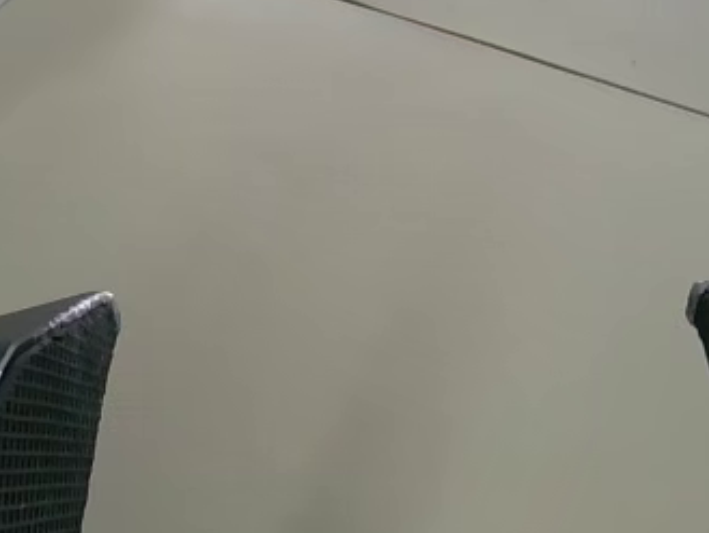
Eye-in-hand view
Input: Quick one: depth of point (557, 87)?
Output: 330 mm
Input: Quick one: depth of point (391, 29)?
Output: 344 mm
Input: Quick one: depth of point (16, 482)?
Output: 71 mm
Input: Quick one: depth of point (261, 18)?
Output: 342 mm
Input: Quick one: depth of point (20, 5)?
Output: 334 mm
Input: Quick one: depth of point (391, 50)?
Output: 335 mm
